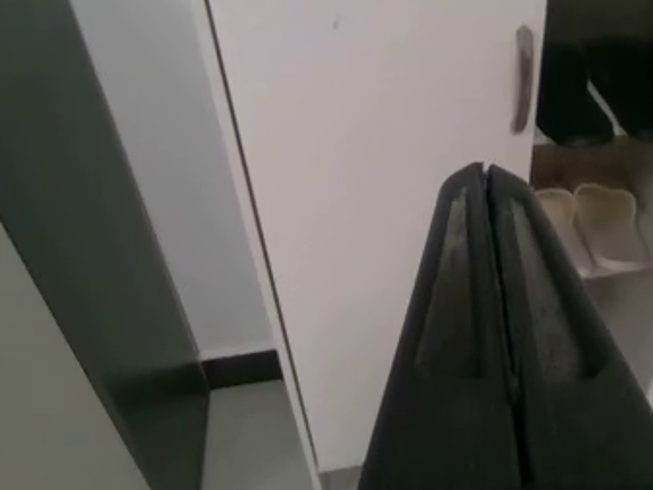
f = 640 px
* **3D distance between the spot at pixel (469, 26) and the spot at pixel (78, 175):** 42.7 cm
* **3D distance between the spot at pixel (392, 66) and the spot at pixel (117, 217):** 43.0 cm
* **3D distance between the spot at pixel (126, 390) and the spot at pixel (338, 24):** 48.4 cm
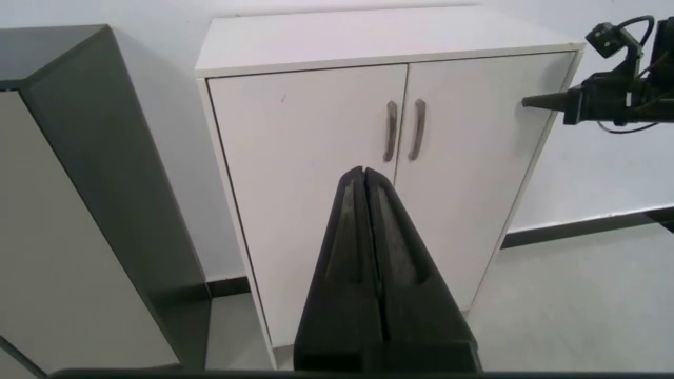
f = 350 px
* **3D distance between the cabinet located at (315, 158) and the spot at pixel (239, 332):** 65.1 cm
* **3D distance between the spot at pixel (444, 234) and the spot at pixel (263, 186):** 36.9 cm
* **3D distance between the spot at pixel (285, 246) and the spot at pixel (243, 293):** 51.8 cm
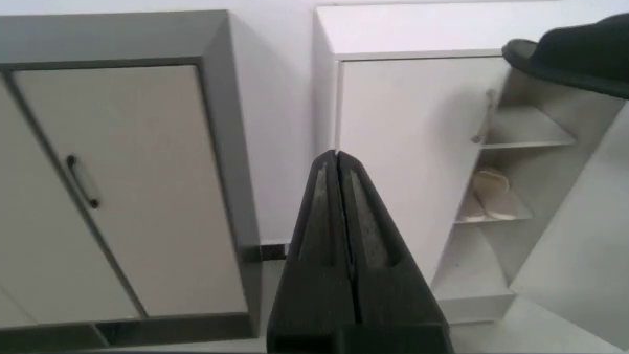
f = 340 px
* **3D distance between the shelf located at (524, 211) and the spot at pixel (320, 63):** 58.6 cm
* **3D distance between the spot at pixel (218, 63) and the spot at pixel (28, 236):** 47.2 cm
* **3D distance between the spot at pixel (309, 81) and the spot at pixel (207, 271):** 46.9 cm
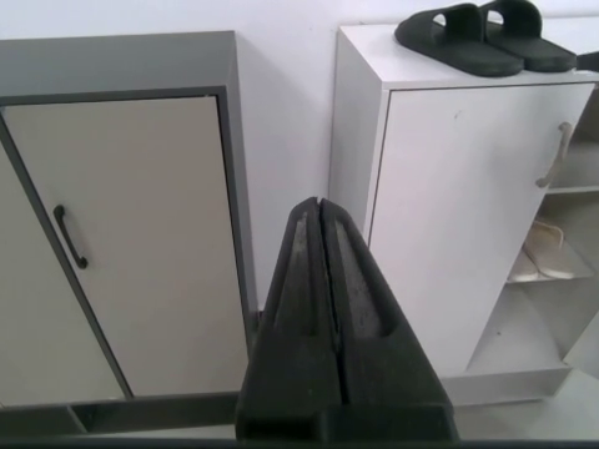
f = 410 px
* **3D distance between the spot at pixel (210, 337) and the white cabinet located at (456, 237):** 43.6 cm
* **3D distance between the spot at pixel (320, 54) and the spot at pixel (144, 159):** 37.3 cm
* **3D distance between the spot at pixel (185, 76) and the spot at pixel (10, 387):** 67.6 cm
